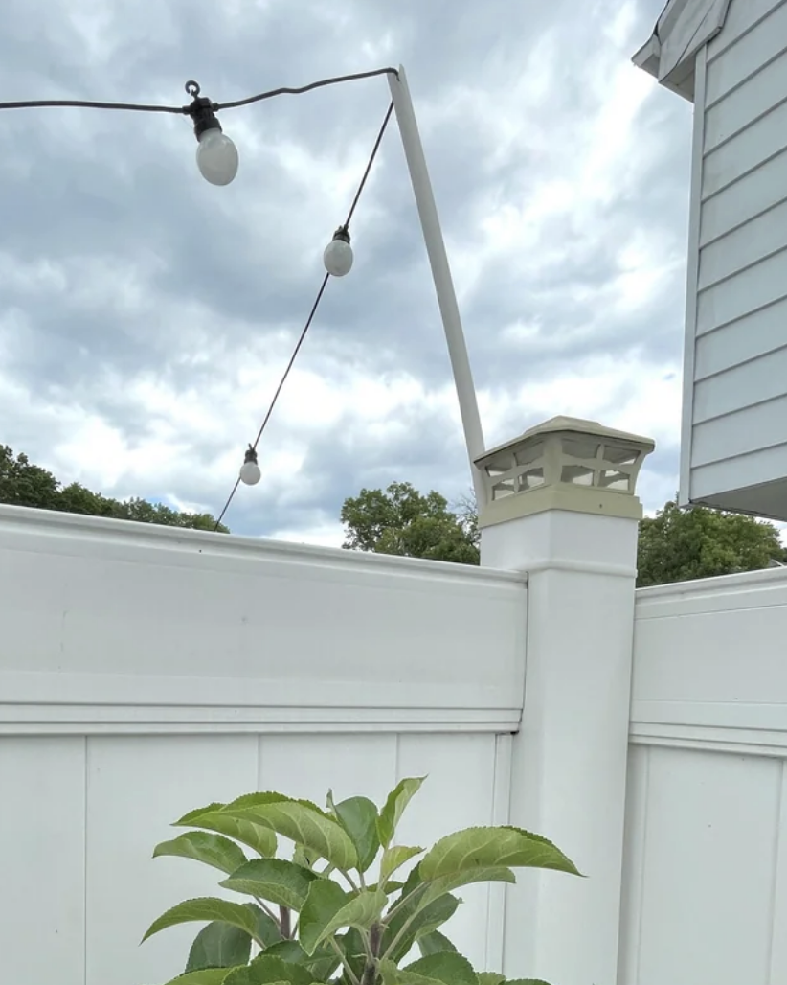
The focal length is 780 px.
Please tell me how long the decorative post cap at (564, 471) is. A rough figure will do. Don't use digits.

Sixteen centimetres

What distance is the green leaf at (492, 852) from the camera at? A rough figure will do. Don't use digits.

Forty-nine centimetres

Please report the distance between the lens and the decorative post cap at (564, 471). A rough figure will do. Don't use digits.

Seventy-three centimetres

